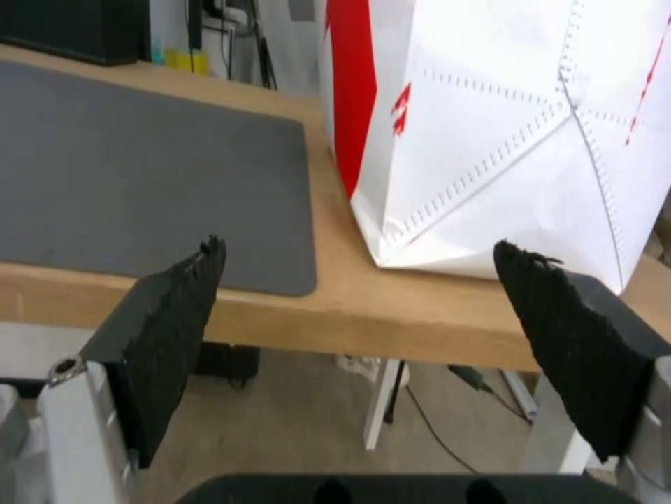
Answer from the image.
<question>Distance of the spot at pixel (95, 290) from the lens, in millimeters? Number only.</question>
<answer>174</answer>
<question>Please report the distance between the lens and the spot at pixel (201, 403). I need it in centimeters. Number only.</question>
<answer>107.0</answer>
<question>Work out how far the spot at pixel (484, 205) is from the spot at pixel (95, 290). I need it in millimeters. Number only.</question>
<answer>225</answer>
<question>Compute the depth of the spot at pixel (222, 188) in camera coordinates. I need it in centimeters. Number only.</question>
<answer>28.5</answer>
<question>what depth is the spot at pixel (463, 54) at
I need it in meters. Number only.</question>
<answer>0.195</answer>
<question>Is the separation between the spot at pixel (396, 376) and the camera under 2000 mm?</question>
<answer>yes</answer>
